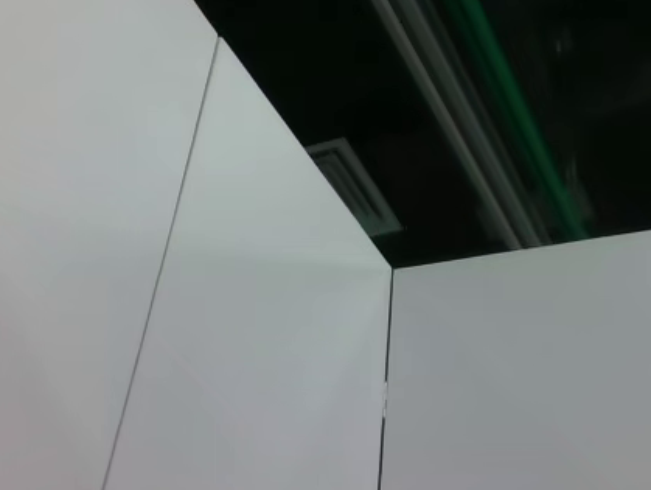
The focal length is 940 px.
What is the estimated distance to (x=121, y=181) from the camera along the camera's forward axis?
68.3 cm

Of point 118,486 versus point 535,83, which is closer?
point 118,486

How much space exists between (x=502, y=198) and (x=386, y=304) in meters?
2.192

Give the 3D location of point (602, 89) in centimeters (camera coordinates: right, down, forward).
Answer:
(87.5, -49.3, 297.2)

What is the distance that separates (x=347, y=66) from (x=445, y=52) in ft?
0.959

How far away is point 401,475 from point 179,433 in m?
0.367

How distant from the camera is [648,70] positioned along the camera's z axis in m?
2.923

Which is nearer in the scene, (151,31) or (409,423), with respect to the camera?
(151,31)

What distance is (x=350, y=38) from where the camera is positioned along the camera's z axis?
2.694 metres

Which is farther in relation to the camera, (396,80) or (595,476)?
(396,80)

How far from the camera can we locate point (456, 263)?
3.727 feet

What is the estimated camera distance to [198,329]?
0.739 metres

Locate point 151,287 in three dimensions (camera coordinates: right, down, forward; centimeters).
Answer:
(-12.6, 3.0, 69.2)

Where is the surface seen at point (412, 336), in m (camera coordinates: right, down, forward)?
(0.100, 0.106, 1.094)

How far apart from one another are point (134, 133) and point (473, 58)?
226.3cm

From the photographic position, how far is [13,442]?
545 millimetres

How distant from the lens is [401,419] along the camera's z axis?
1.033m

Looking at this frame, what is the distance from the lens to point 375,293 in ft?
3.575

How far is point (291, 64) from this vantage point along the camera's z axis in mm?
2770

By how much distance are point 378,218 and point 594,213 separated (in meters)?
0.789

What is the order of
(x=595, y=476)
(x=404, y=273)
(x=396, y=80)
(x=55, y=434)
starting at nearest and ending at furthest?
(x=55, y=434)
(x=595, y=476)
(x=404, y=273)
(x=396, y=80)

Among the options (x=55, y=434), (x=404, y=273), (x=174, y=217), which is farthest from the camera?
(x=404, y=273)

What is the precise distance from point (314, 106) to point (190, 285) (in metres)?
2.200
